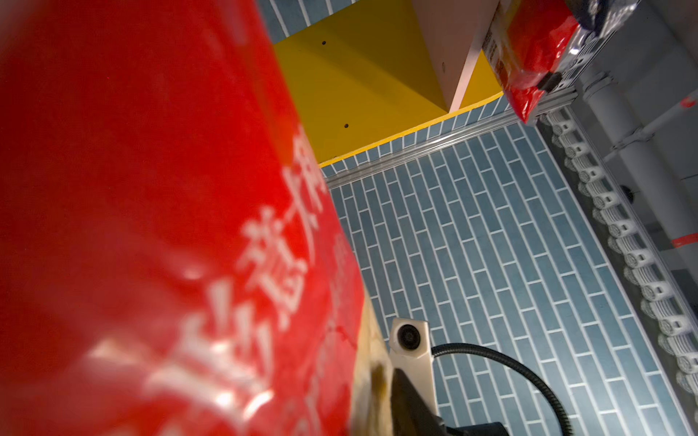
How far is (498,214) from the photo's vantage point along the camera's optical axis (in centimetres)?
74.7

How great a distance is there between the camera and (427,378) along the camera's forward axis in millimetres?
196

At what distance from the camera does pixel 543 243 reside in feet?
2.293

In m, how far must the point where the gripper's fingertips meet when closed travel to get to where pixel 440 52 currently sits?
0.339

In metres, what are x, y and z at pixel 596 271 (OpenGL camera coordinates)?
(0.686, -0.081, -0.652)

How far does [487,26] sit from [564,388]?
2.661 feet

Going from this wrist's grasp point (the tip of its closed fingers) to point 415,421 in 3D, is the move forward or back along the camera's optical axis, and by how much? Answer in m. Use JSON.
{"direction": "back", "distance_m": 0.030}

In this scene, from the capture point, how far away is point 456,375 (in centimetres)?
68.7

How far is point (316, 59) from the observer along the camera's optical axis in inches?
14.14

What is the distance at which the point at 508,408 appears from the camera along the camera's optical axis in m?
0.645

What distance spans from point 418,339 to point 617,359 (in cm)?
76.7

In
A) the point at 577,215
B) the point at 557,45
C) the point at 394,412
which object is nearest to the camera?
the point at 394,412

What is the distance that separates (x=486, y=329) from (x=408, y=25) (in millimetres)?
707

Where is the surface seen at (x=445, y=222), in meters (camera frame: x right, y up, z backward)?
(0.340, 0.047, -0.784)

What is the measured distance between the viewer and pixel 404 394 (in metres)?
0.076

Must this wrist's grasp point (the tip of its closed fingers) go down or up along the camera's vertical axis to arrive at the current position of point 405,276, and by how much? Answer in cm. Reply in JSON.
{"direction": "down", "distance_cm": 6.4}

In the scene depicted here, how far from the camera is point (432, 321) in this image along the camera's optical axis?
2.406 feet

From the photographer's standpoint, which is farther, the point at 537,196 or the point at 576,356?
the point at 537,196

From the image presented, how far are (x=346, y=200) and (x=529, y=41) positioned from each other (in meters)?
0.729

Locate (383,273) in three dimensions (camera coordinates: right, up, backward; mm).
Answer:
(143, -109, -798)

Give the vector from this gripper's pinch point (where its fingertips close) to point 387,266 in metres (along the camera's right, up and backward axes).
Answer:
(0.158, -0.037, -0.706)

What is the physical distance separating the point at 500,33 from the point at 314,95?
23.6 centimetres

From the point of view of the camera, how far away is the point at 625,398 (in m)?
0.591

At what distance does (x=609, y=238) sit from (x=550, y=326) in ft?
0.898

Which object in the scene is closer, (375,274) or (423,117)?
(423,117)

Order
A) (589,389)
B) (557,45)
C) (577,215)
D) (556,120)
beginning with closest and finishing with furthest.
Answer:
(557,45), (589,389), (577,215), (556,120)

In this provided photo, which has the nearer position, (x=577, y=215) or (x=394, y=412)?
(x=394, y=412)
